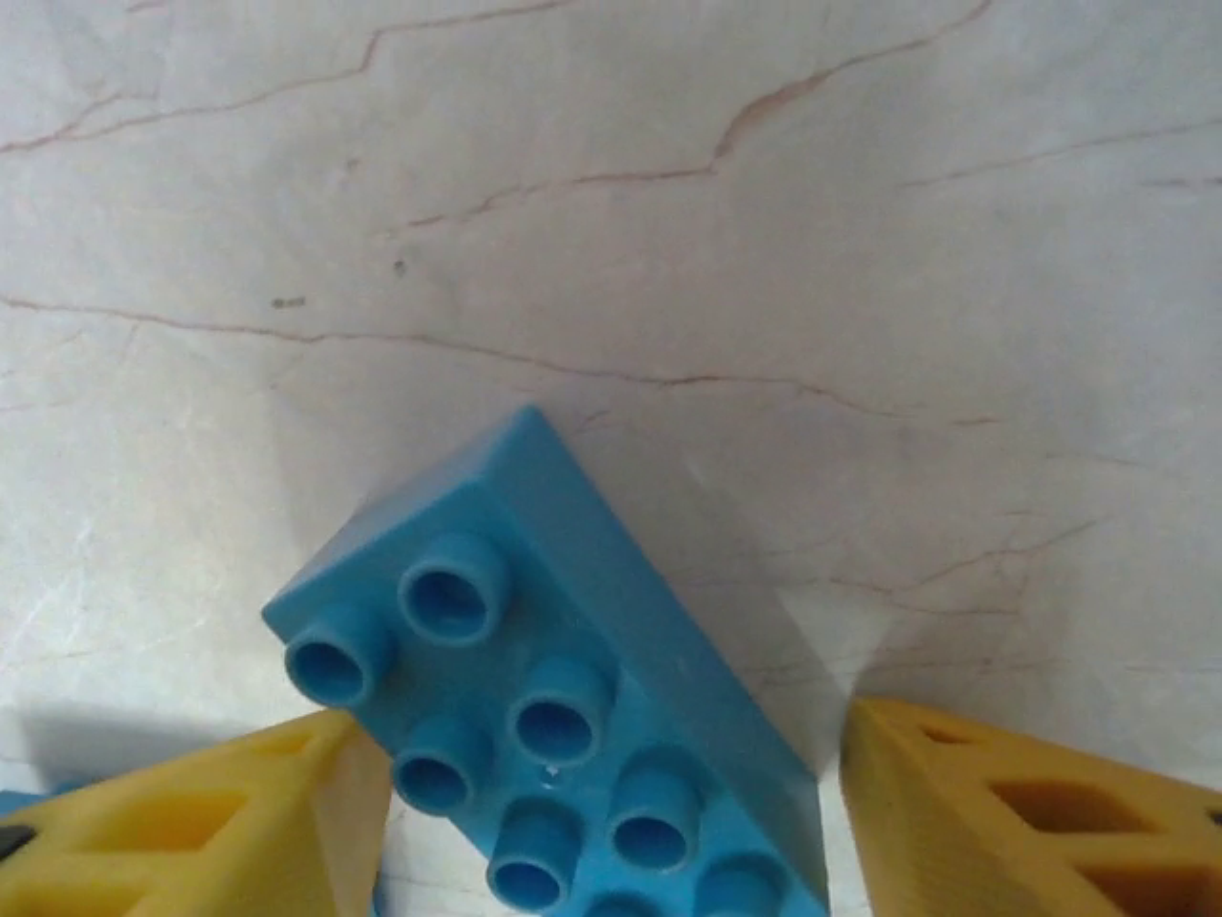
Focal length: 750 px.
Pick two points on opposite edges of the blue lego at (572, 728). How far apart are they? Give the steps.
True size ≈ 3.4 cm
Endpoints: (452, 818), (701, 632)
Size in the image = √((701 - 452)² + (818 - 632)²) = 311 px
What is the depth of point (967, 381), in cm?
7.4
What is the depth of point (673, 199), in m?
0.072
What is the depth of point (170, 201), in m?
0.081
